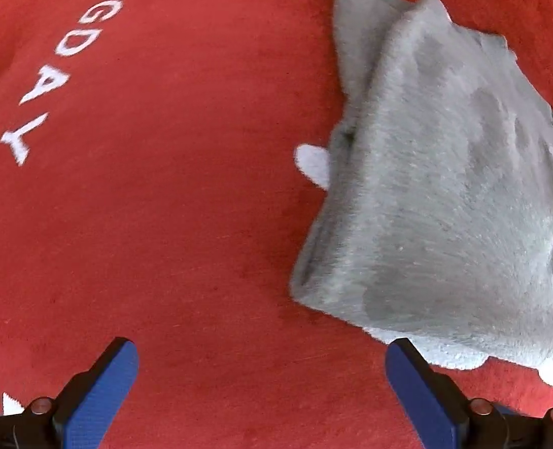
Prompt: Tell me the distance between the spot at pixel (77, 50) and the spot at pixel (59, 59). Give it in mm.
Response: 17 mm

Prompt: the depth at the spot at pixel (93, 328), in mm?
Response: 156 mm

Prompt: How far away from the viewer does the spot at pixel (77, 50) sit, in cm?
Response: 18.9 cm

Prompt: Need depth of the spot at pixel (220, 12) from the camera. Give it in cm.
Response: 21.7 cm

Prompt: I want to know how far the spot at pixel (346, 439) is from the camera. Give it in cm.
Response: 16.3 cm

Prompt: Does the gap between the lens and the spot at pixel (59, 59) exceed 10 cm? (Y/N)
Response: Y

